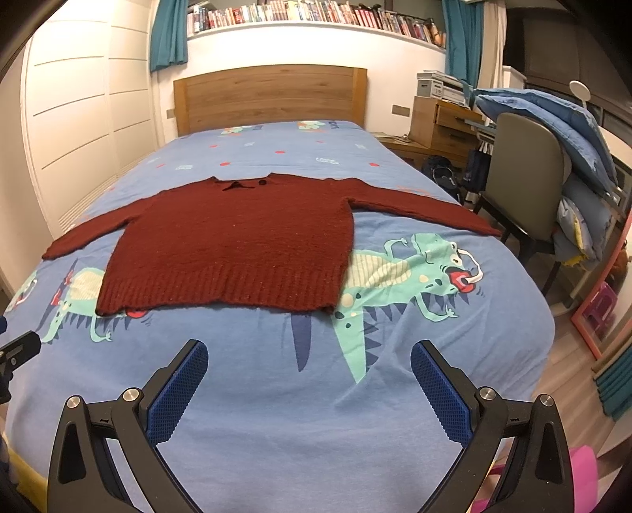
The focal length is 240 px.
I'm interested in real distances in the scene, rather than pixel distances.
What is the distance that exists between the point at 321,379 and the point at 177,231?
0.394 metres

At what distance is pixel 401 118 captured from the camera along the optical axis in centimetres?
176.3

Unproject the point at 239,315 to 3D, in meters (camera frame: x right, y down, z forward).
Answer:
(-0.098, 0.063, 0.316)

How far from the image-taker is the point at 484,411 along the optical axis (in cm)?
5.4

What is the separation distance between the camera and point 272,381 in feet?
0.832

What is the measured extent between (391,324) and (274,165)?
27.10 inches

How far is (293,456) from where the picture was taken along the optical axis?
190mm

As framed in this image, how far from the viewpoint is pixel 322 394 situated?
244 millimetres

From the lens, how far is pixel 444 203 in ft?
1.988

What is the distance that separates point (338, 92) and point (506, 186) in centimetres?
149.8

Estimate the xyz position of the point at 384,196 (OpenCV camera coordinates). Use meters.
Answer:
(0.183, -0.184, 0.582)

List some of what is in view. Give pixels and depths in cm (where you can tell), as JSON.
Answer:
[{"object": "grey chair", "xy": [525, 174]}, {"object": "sweater", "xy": [236, 244], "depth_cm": 40.5}]

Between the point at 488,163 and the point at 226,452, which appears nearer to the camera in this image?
the point at 226,452

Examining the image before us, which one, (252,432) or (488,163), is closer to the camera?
(252,432)

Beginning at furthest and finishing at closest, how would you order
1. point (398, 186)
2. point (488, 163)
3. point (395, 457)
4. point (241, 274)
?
point (488, 163), point (398, 186), point (241, 274), point (395, 457)

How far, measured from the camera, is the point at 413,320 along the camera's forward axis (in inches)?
12.44

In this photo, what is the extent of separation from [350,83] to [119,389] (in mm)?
2185

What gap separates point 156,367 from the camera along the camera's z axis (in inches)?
9.75
